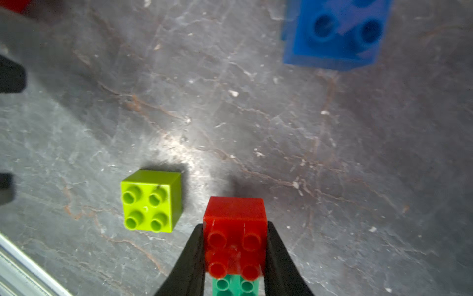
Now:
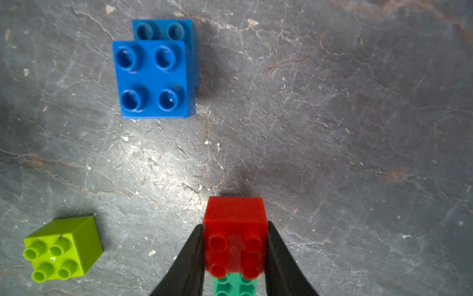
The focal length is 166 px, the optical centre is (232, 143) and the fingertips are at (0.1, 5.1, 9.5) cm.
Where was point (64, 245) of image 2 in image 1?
[161, 196]
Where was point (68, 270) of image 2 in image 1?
[161, 224]
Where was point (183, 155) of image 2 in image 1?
[294, 122]
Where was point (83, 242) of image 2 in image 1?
[173, 198]
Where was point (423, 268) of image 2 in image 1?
out of view
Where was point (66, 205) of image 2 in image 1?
[155, 157]
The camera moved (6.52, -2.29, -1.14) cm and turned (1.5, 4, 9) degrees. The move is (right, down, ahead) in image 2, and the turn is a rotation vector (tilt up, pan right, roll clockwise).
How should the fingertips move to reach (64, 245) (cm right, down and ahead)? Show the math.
Same point in image 1: (161, 196)
Lens distortion: small
With the camera's turn undone = (161, 196) rotated by (-1.5, -4, -9) degrees = (156, 214)
Parallax in x = 156 − 64 = 92 px
Pixels from centre = 156 − 232 = -76 px
Depth = (focal length × move right − pixels from centre × move ahead) ÷ parallax = (166 × 6.52 − (-76) × (-1.14)) ÷ 92 = (1082.32 − 86.64) ÷ 92 = 995.68 ÷ 92 = 10.8 cm
Right of the camera ≈ -11.0 cm
Down from the camera ≈ 6.2 cm
From the fingertips = (right, down, depth) − fingertips = (-11.0, 6.2, 10.8) − (0.1, 5.1, 9.5) = (-11.1, 1.1, 1.3) cm
Between the fingers? no
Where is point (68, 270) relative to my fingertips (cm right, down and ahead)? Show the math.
Same point in image 1: (161, 224)
Lens distortion: small
With the camera's turn undone = (161, 224) rotated by (-1.5, -4, -9) degrees = (160, 244)
Parallax in x = 160 − 68 = 92 px
Pixels from centre = 160 − 232 = -72 px
Depth = (focal length × move right − pixels from centre × move ahead) ÷ parallax = (166 × 6.52 − (-72) × (-1.14)) ÷ 92 = (1082.32 − 82.08) ÷ 92 = 1000.24 ÷ 92 = 10.9 cm
Right of the camera ≈ -10.8 cm
Down from the camera ≈ 7.8 cm
From the fingertips = (right, down, depth) − fingertips = (-10.8, 7.8, 10.9) − (0.1, 5.1, 9.5) = (-10.9, 2.7, 1.4) cm
Between the fingers? no
